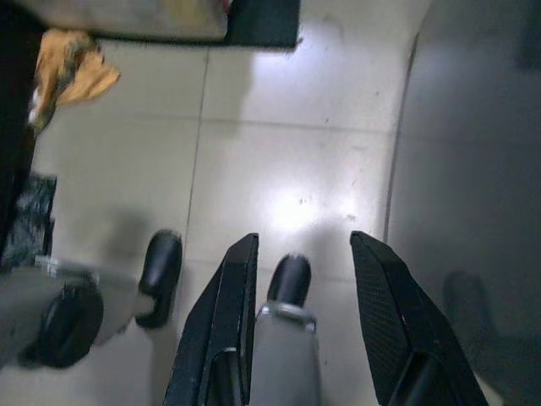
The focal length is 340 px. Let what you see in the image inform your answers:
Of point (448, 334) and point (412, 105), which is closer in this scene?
point (448, 334)

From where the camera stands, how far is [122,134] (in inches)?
27.88

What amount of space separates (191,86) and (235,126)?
126 millimetres

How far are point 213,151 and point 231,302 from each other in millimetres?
628

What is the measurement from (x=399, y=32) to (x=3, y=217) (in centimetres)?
85.8

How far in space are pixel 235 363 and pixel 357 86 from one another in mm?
669

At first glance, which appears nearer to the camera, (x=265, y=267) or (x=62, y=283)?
(x=62, y=283)

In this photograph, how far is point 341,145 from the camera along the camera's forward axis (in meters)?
0.661

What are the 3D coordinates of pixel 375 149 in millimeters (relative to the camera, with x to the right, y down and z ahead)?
(200, -96, 653)

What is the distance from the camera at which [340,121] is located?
2.177ft

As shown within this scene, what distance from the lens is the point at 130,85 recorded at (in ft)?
2.340

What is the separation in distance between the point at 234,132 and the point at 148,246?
0.283 m

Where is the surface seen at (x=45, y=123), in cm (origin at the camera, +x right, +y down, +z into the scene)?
(-47.9, -16.2, 72.1)

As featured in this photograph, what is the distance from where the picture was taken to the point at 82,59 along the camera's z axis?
0.706 metres

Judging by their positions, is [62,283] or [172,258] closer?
[62,283]

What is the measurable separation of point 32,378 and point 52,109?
21.77 inches

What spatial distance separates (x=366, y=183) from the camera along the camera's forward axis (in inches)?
25.63

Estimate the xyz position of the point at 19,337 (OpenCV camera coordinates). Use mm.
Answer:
(-217, 119, 294)

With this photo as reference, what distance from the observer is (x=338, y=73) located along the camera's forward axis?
66.9 centimetres

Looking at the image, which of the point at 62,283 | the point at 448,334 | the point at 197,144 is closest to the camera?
the point at 448,334

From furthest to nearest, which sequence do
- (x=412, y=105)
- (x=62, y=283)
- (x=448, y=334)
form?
(x=412, y=105), (x=62, y=283), (x=448, y=334)

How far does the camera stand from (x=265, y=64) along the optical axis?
685 mm

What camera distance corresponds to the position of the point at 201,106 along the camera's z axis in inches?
27.32
